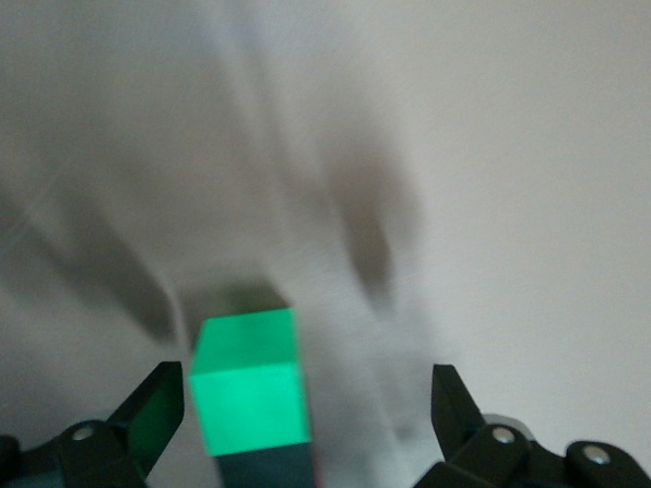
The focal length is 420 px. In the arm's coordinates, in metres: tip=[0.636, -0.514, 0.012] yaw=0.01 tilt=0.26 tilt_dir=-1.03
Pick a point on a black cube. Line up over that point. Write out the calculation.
Black cube: pixel (268, 468)
Going straight down, the gripper lands at: (306, 368)
Offset right in the picture ≈ -0.016 m
Offset up in the picture ≈ -0.014 m
Picture right, in the arm's axes = (cos(yaw), sin(yaw)) = (cos(0.01), sin(0.01)) = (1.000, 0.010)
Picture up, in the arm's axes = (-sin(yaw), cos(yaw)) = (-0.010, 1.000)
Move = offset right × picture right + offset up × picture up = -0.016 × (1.000, 0.010) + (-0.014) × (-0.010, 1.000) = (-0.016, -0.014) m
New position = tip + move = (0.636, -0.514) + (-0.016, -0.014) = (0.620, -0.528) m
Distance to move = √((-0.016)² + (-0.014)²) = 0.021 m
Lined up before moving (within 0.02 m)? 0.021 ≥ 0.02, so no
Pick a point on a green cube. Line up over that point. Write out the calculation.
Green cube: pixel (250, 384)
Going straight down, the gripper lands at: (306, 368)
Offset right in the picture ≈ -0.019 m
Offset up in the picture ≈ 0.024 m (as if seen from straight overhead; perspective puts the point's pixel below the landing spot)
Picture right, in the arm's axes = (cos(yaw), sin(yaw)) = (cos(0.01), sin(0.01)) = (1.000, 0.010)
Picture up, in the arm's axes = (-sin(yaw), cos(yaw)) = (-0.010, 1.000)
Move = offset right × picture right + offset up × picture up = -0.019 × (1.000, 0.010) + 0.024 × (-0.010, 1.000) = (-0.019, 0.024) m
New position = tip + move = (0.636, -0.514) + (-0.019, 0.024) = (0.617, -0.490) m
Distance to move = √((-0.019)² + 0.024²) = 0.031 m
Lined up before moving (within 0.02 m)? 0.031 ≥ 0.02, so no
